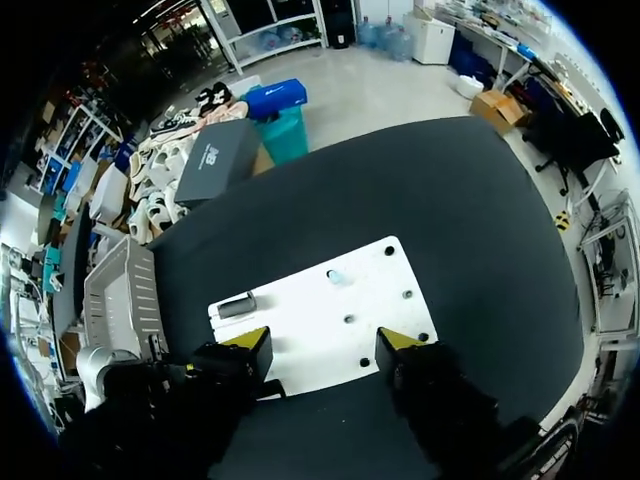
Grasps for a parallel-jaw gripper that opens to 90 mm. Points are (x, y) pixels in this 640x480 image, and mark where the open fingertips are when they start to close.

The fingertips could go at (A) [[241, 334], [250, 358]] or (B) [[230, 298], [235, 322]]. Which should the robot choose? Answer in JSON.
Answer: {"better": "B", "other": "misses"}

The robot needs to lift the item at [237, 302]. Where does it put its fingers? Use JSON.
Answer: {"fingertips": [[240, 292], [247, 321]]}

